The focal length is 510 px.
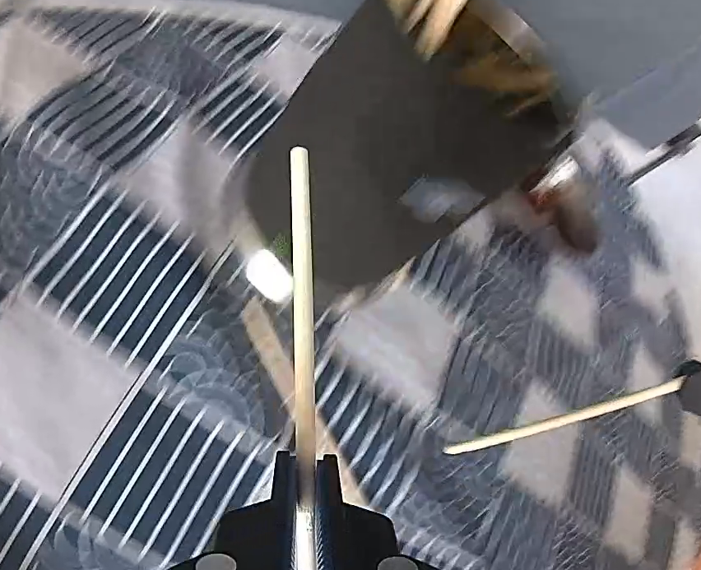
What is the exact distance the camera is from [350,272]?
270mm

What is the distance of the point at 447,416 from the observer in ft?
0.982

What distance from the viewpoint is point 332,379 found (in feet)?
0.881

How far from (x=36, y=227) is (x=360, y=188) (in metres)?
0.159

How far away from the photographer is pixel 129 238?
24.1 cm

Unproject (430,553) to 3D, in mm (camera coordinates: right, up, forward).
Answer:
(48, -148, 253)

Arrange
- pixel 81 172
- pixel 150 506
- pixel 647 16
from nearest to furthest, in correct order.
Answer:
pixel 150 506 < pixel 81 172 < pixel 647 16

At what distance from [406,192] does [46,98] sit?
0.707ft

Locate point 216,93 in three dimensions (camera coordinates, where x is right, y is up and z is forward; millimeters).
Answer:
(-86, 130, 314)

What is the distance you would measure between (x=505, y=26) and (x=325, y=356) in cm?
20.2

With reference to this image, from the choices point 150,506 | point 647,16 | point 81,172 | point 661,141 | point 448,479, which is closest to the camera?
point 150,506

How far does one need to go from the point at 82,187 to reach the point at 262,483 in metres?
0.178

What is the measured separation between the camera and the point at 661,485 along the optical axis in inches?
16.38

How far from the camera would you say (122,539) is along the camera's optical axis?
0.180 meters

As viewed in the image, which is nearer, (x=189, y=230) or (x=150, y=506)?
(x=150, y=506)

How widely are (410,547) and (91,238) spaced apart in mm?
235

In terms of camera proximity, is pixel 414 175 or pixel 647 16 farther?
pixel 647 16

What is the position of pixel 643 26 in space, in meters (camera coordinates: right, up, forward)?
(0.341, 0.305, 0.459)

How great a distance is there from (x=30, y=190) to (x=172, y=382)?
5.00 inches

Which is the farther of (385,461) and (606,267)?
(606,267)

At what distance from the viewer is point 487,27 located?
0.233 metres

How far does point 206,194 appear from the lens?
277 millimetres

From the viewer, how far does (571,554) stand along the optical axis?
313 millimetres
